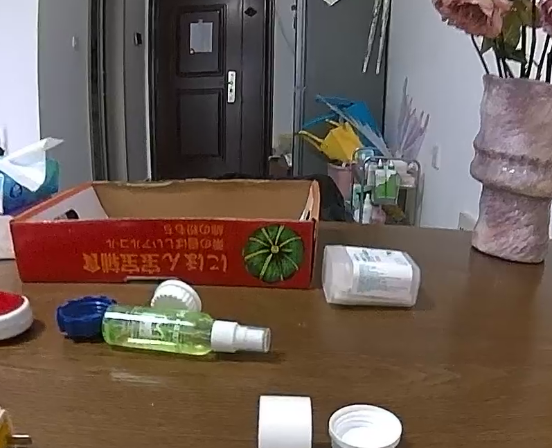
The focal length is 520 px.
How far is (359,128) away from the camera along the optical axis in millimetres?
2509

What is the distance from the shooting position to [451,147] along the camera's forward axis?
177.4cm

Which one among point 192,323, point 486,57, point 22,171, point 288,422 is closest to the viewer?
point 288,422

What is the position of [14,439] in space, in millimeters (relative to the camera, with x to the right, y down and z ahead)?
(-147, 112, 242)

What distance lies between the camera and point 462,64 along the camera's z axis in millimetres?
1672

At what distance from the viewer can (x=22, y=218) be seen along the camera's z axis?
1.737 feet

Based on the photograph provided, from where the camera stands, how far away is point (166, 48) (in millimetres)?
4672

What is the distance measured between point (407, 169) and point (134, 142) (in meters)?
3.01

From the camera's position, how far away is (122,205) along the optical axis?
2.378 ft

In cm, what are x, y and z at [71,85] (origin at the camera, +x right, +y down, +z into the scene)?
(-132.3, -96.9, 315.5)

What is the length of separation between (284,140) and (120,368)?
4520 mm

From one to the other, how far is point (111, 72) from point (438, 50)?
113.95 inches

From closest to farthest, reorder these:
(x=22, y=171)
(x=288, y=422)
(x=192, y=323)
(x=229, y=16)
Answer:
(x=288, y=422), (x=192, y=323), (x=22, y=171), (x=229, y=16)

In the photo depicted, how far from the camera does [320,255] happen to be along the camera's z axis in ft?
2.01

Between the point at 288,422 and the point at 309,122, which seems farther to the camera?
the point at 309,122

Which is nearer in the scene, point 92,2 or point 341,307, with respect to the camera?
point 341,307

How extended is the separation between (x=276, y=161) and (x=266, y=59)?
3.275 ft

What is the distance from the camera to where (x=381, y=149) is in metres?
2.44

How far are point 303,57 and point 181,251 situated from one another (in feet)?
9.13

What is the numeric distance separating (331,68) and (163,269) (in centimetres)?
279.4

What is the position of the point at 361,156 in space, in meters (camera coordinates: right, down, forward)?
(0.408, -0.332, 2.464)

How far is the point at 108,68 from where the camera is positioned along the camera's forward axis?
3968mm
